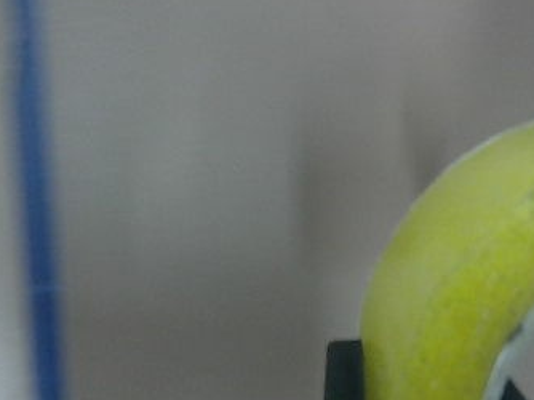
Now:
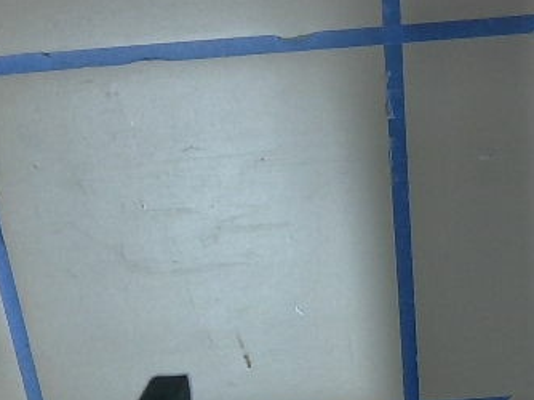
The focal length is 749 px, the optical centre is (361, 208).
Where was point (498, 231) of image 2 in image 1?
out of view
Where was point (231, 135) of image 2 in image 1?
out of view
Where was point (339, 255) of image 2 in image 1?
out of view
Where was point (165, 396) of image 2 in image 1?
on the gripper
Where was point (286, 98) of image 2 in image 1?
out of view
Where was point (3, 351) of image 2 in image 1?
out of view
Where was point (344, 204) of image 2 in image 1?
out of view
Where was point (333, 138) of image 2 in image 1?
out of view
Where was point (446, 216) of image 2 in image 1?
out of view
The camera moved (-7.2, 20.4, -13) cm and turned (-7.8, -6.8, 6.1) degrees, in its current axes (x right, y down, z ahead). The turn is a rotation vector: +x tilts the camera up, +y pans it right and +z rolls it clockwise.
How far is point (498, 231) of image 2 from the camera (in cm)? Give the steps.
Same point in image 1: out of view, so can't triangulate
Depth ≈ 43.9 cm
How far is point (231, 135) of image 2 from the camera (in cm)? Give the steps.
Same point in image 1: out of view, so can't triangulate
Depth ≈ 41.7 cm
